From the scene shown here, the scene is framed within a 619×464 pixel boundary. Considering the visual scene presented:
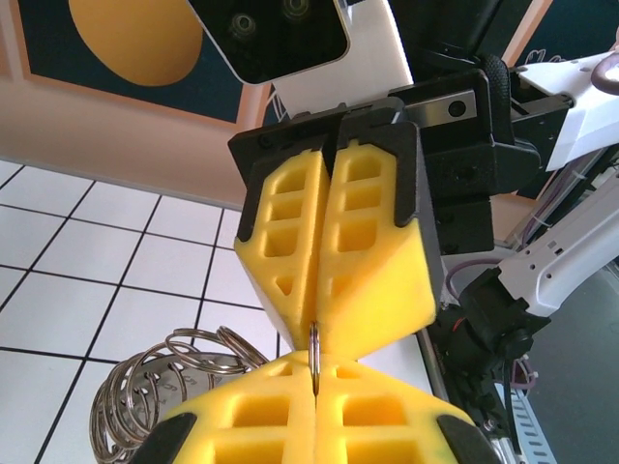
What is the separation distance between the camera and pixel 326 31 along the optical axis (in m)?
0.122

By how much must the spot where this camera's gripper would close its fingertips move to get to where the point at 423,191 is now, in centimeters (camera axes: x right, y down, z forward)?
(3.1, -4.6, 1.2)

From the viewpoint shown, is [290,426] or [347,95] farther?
[347,95]

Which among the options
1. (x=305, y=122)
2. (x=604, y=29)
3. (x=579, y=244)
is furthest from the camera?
(x=604, y=29)

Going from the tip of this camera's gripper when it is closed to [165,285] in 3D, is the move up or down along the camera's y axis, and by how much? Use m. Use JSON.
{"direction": "down", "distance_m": 0.031}

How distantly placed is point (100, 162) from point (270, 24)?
2.108 feet

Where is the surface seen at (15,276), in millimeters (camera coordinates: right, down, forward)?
(-333, 49, 432)

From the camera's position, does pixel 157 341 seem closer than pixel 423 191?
No

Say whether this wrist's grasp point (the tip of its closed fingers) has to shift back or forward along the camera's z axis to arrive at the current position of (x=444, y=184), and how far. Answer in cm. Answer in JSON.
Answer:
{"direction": "forward", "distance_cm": 5.3}

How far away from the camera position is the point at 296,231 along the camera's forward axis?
10.9 centimetres

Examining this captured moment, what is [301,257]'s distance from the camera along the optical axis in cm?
10.2

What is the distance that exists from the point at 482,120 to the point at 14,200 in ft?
1.960

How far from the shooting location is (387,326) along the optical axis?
100mm

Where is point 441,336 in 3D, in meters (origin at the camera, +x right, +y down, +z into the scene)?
(0.187, 0.144, 0.534)

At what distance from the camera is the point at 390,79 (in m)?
0.139

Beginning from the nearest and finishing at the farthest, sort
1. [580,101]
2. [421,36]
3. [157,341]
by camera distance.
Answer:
[421,36] → [580,101] → [157,341]

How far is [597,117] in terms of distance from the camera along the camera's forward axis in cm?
23.7

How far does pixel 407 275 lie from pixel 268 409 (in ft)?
0.155

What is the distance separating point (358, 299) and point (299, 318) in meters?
0.015

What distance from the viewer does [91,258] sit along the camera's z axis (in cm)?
48.1

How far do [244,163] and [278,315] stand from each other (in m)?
0.079

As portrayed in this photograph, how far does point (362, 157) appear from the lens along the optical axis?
11.6 centimetres

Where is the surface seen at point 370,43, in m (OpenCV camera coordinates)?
(0.021, -0.064, 0.128)

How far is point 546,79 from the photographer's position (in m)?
0.233

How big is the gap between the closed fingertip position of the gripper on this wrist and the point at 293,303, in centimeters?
1.8

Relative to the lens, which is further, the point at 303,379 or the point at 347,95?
the point at 347,95

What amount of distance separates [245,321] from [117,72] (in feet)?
1.380
